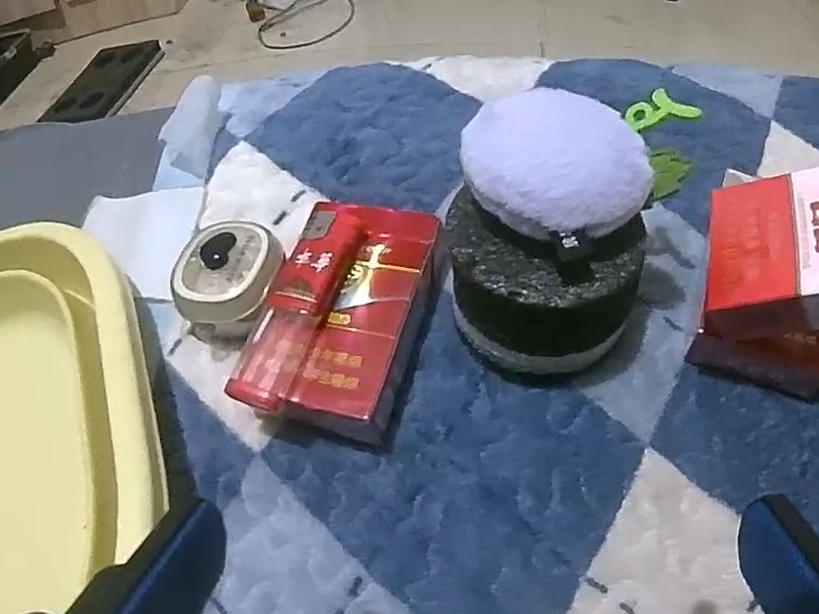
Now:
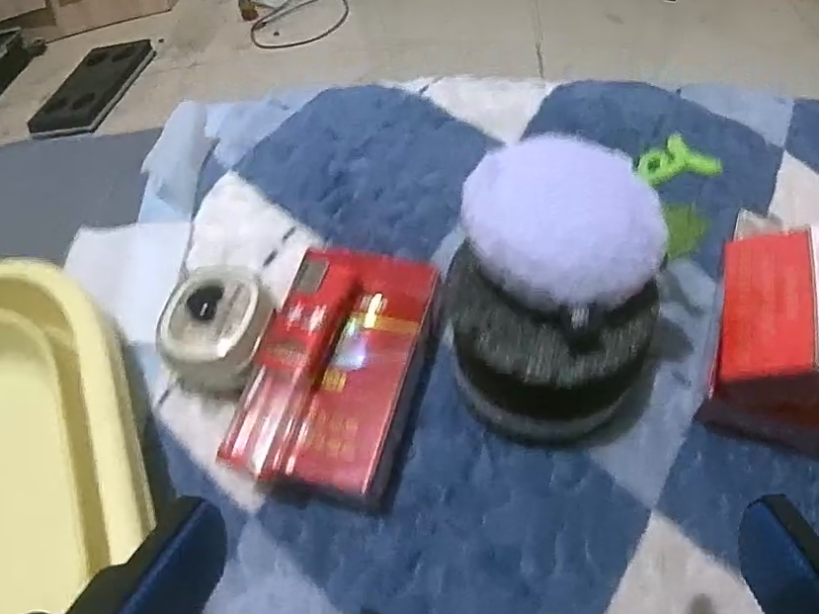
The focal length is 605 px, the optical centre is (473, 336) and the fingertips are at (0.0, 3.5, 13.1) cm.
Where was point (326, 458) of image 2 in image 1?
[330, 390]
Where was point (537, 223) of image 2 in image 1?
[530, 161]
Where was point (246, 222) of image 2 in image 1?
[258, 186]
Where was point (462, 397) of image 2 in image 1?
[462, 337]
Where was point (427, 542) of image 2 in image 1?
[427, 477]
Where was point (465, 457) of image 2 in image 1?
[465, 396]
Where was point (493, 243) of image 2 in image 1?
[489, 180]
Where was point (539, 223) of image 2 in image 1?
[532, 161]
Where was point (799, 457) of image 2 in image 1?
[790, 399]
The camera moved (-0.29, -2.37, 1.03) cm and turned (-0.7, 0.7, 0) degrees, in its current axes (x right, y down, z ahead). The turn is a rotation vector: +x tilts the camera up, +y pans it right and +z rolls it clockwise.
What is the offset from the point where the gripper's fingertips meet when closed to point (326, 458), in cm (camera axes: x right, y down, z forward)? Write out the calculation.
Same point in image 1: (330, 390)
Lens distortion: small
Without the rotation = (330, 390) rotated by (0.7, -0.7, 0) degrees = (322, 383)
Parallax in y = 383 - 458 = -75 px
Pixels from centre = 383 - 336 = 47 px
Depth = (focal length × move down - pixels from centre × move ahead) / parallax = (605 × (-2.37) - 47 × 1.03) / (-75) = (-1433.85 - 48.41) / (-75) = -1482.26 / (-75) = 19.8 cm
Right of the camera ≈ -5.0 cm
Down from the camera ≈ 4.1 cm
Offset = (right, down, depth) - fingertips = (-5.0, 4.1, 19.8) - (0.0, 3.5, 13.1) = (-5.0, 0.6, 6.7) cm
Is that point where the fingertips would close? no
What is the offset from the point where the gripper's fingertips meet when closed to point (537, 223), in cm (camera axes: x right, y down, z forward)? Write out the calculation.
Same point in image 1: (530, 161)
Lens distortion: small
Without the rotation = (530, 161) rotated by (0.7, -0.7, 0) degrees = (523, 153)
Parallax in y = 153 - 223 = -70 px
Pixels from centre = 153 - 336 = -183 px
Depth = (focal length × move down - pixels from centre × move ahead) / parallax = (605 × (-2.37) - (-183) × 1.03) / (-70) = (-1433.85 - (-188.49)) / (-70) = -1245.36 / (-70) = 17.8 cm
Right of the camera = (x - centre x) × depth / focal length = (537 - 473) × 17.8 / 605 = 1.9 cm
Down from the camera = (y - centre y) × depth / focal length = (223 - 336) × 17.8 / 605 = -3.3 cm
Offset = (right, down, depth) - fingertips = (1.9, -3.3, 17.8) - (0.0, 3.5, 13.1) = (1.9, -6.8, 4.7) cm
Is that point where the fingertips would close? no
